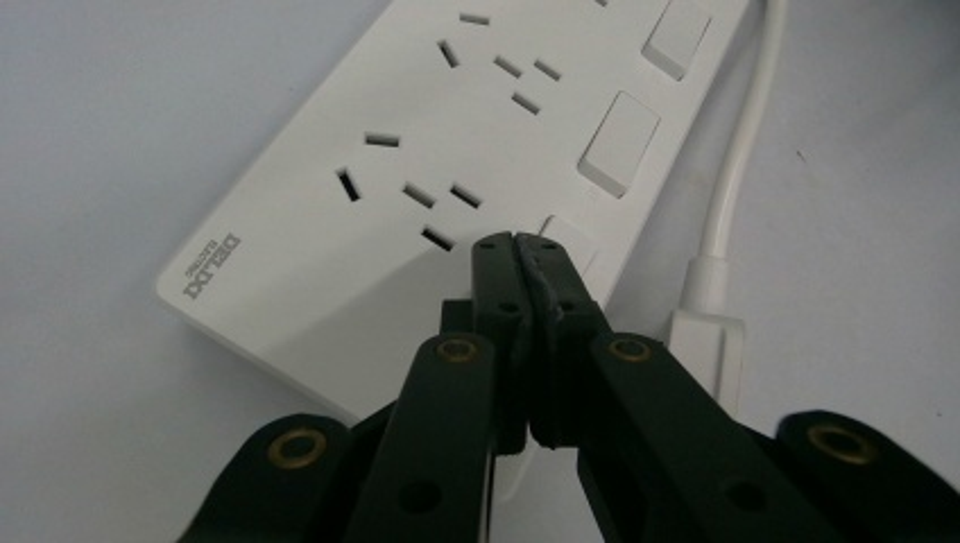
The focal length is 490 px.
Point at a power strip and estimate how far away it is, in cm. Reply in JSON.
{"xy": [499, 118], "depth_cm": 12.2}
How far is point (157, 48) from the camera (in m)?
0.13
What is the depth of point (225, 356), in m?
0.12
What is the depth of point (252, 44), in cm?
13.8
